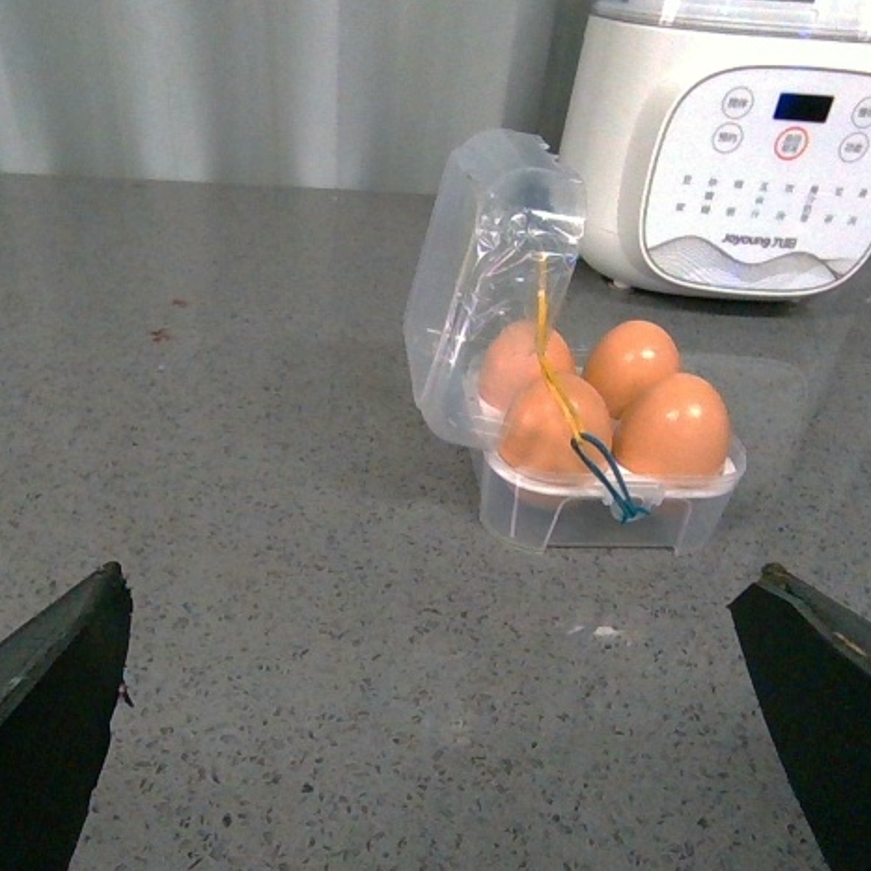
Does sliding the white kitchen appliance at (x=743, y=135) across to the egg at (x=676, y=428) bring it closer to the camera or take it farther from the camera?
closer

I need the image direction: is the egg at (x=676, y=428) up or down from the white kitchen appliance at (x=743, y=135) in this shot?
down

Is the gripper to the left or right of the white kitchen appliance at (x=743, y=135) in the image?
left

